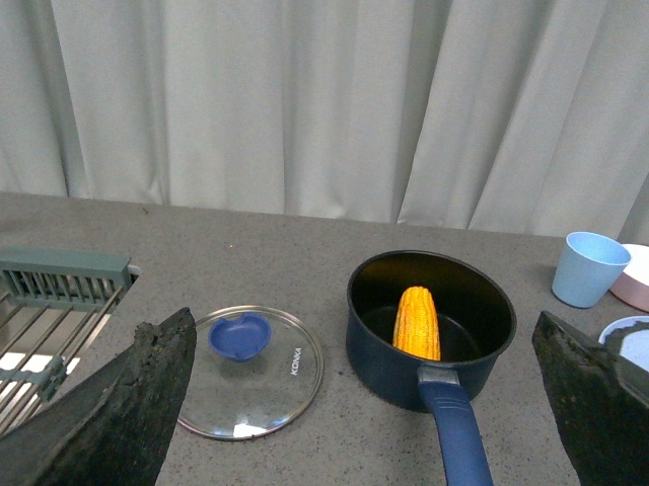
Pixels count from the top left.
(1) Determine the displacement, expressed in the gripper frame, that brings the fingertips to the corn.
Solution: That's 8.1 cm right, 20.8 cm down and 22.1 cm forward.
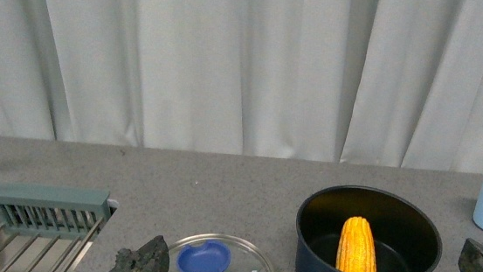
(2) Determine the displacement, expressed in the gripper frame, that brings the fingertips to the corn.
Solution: That's 7.8 cm right, 20.7 cm down and 22.3 cm forward.
